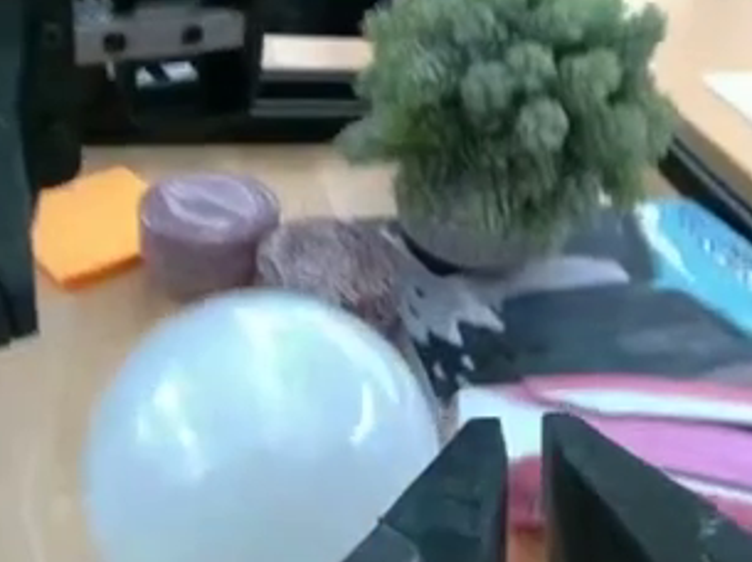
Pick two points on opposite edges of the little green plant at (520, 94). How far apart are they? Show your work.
Real span ≈ 13.2 cm
Opposite edges: (388, 163), (664, 21)
Span in pixels = √((664 − 388)² + (163 − 21)²) = 310 px
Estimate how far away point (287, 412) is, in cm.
11.8
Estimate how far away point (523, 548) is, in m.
0.284
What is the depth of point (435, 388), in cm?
32.8
